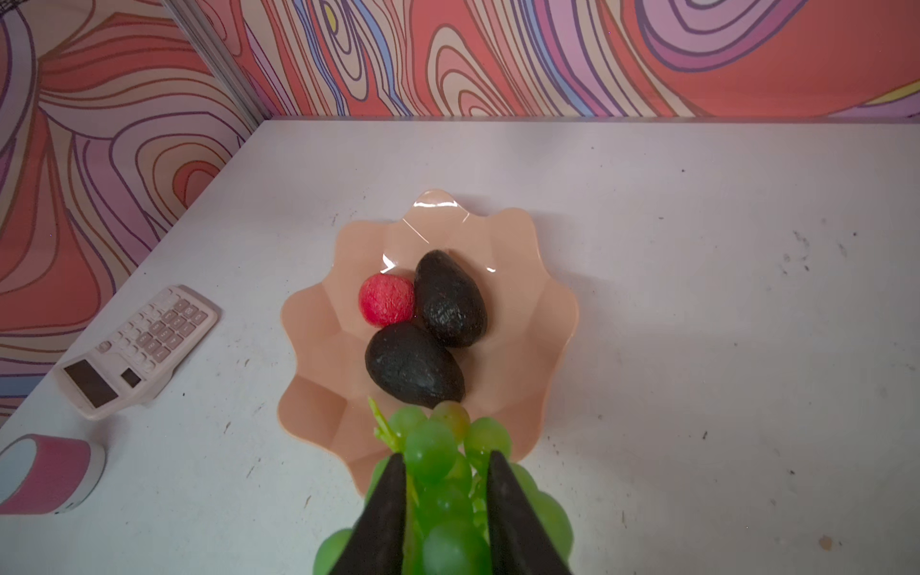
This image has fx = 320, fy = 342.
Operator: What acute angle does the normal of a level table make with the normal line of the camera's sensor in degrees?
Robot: 34 degrees
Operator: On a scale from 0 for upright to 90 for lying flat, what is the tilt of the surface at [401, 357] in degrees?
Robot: 78 degrees
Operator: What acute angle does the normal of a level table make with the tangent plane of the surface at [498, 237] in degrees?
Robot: 38 degrees
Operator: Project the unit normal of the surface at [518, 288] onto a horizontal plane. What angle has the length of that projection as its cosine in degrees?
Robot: 49 degrees
